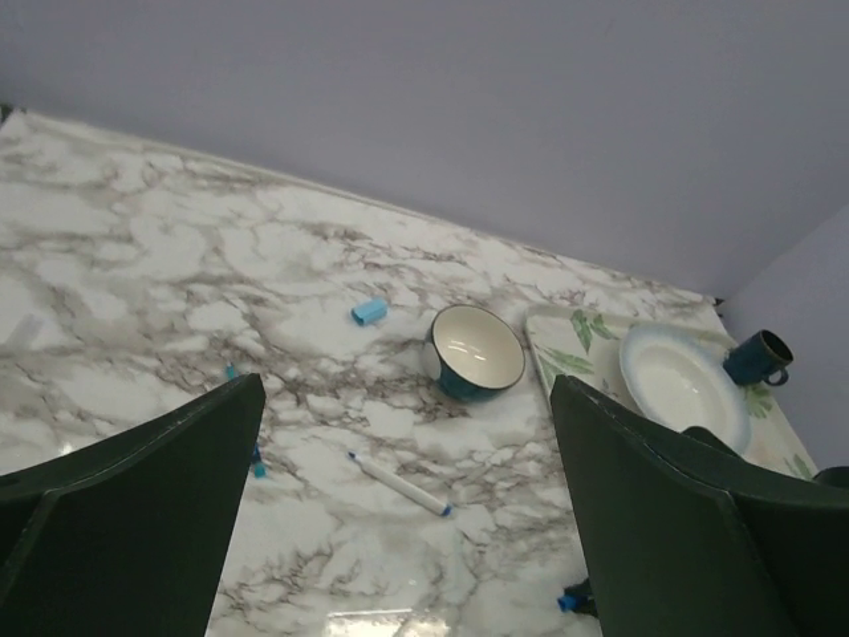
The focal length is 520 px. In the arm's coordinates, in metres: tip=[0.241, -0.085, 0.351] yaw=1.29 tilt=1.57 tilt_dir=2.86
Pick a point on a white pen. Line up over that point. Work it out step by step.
White pen: pixel (395, 483)
Going straight down, the gripper lands at: (238, 616)
Error right in the image ≈ 0.118 m
Error up in the image ≈ 0.121 m
Image right, in the arm's axes = (cos(yaw), sin(yaw)) = (cos(1.29), sin(1.29)) = (0.277, 0.961)
Image up, in the arm's axes = (-sin(yaw), cos(yaw)) = (-0.961, 0.277)
Move = error right * image right + error up * image up = 0.118 * (0.277, 0.961) + 0.121 * (-0.961, 0.277) = (-0.084, 0.147) m
Goal = tip + move = (0.241, -0.085) + (-0.084, 0.147) = (0.157, 0.062) m
Distance to move = sqrt((-0.084)^2 + 0.147^2) = 0.169 m
Lined up already (within 0.02 m)? 0.169 >= 0.02, so no
